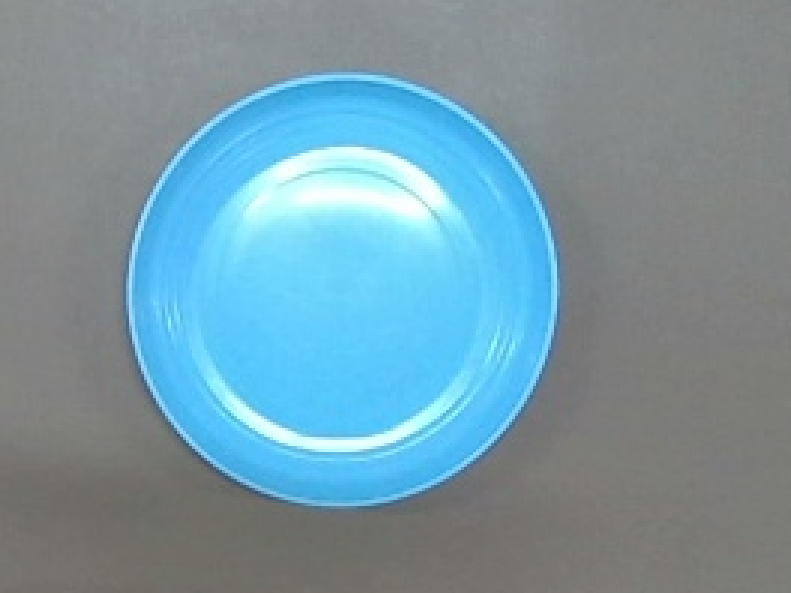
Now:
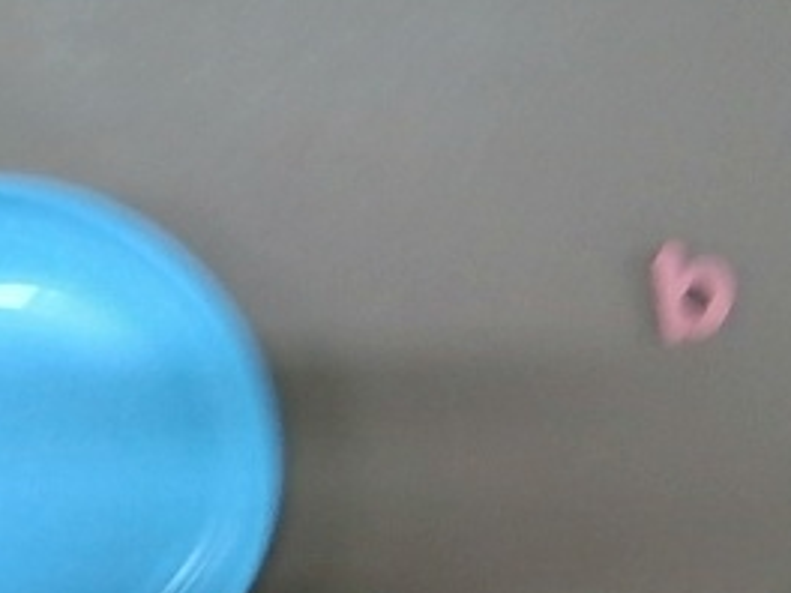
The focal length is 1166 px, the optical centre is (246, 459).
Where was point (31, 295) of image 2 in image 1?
[380, 173]
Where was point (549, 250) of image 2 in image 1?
[766, 192]
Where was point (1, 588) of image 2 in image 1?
[317, 398]
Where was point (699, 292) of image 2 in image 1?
out of view
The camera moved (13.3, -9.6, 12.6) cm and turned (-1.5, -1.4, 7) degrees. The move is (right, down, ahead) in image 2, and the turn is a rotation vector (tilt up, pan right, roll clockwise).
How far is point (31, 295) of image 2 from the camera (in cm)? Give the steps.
Same point in image 1: (380, 173)
Lens distortion: small
Corrected for the turn = (380, 173) rotated by (1.5, 1.4, -7) degrees = (372, 124)
Shift in x = 372 - 31 = 341 px
Pixels from centre = 372 - 246 = 126 px
Depth = (focal length * move right - pixels from centre * move ahead) / shift = (1166 * 13.3 - 126 * 12.6) / 341 = (15507.8 - 1587.6) / 341 = 13920.2 / 341 = 40.8 cm
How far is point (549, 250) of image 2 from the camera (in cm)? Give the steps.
Same point in image 1: (766, 192)
Lens distortion: small
Corrected for the turn = (766, 192) rotated by (1.5, 1.4, -7) degrees = (765, 92)
Shift in x = 765 - 549 = 216 px
Pixels from centre = 765 - 246 = 519 px
Depth = (focal length * move right - pixels from centre * move ahead) / shift = (1166 * 13.3 - 519 * 12.6) / 216 = (15507.8 - 6539.4) / 216 = 8968.4 / 216 = 41.5 cm
